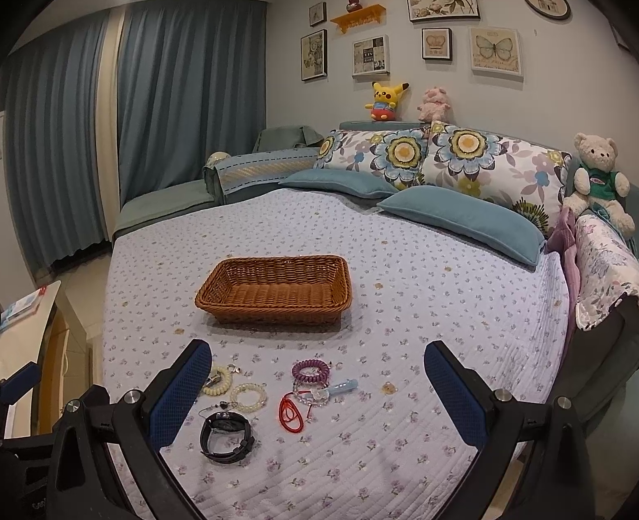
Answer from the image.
**Find the depth of the surface at (175, 106).**
In this image, the depth of the surface at (175, 106) is roughly 1.79 meters.

**Order the surface at (475, 314) and the surface at (341, 94) by distance to the camera: which is closest?**
Out of the surface at (475, 314) and the surface at (341, 94), closest to the camera is the surface at (475, 314).

**In this image, is the surface at (170, 156) over 1.4 meters away from the camera? True or false?**
True.

**Which one is more in the foreground, the surface at (158, 151) or the surface at (131, 106)?**
Looking at the surface at (158, 151) and the surface at (131, 106), the camera sits closer to the surface at (131, 106).

